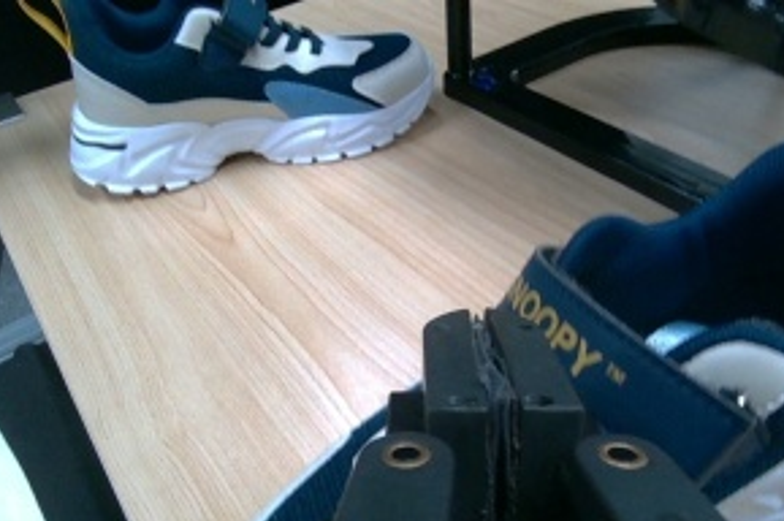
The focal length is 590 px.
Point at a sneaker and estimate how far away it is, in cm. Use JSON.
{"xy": [210, 82], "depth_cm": 32.0}
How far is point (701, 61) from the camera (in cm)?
41.1
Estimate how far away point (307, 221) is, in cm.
32.1
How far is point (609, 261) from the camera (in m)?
0.161
